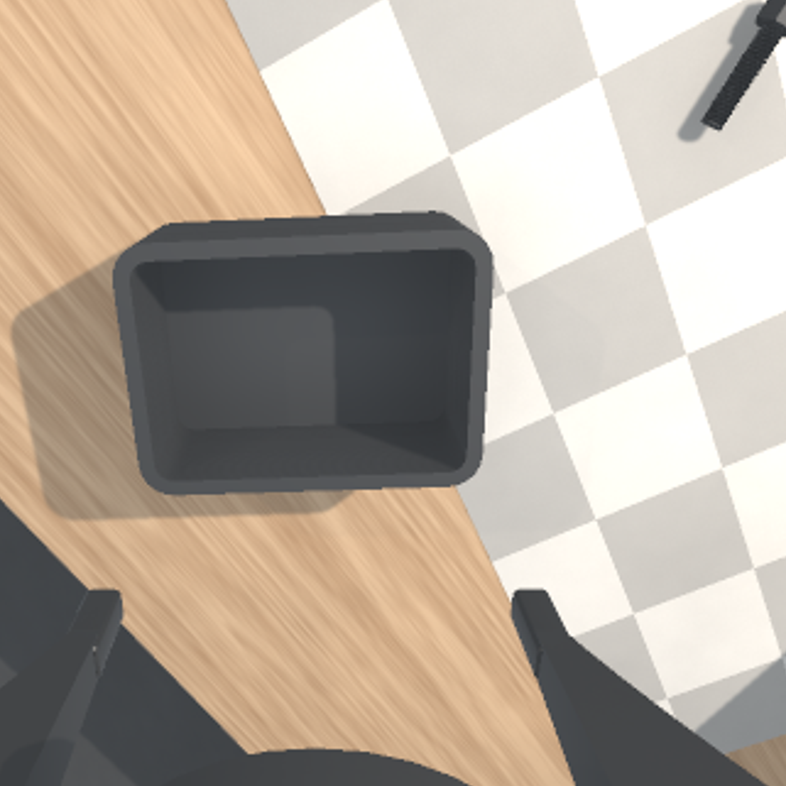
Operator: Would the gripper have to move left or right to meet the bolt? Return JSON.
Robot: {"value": "right"}
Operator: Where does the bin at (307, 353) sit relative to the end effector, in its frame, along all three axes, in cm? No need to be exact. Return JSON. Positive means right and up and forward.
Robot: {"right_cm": 0, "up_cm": 2, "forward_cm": 14}
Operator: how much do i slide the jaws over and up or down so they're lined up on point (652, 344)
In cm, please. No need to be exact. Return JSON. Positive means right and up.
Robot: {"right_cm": 13, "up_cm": 2}
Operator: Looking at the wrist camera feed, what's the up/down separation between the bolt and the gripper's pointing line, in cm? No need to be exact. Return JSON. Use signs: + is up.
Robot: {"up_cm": 13}
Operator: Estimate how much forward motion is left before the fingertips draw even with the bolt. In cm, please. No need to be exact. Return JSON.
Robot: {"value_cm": 14}
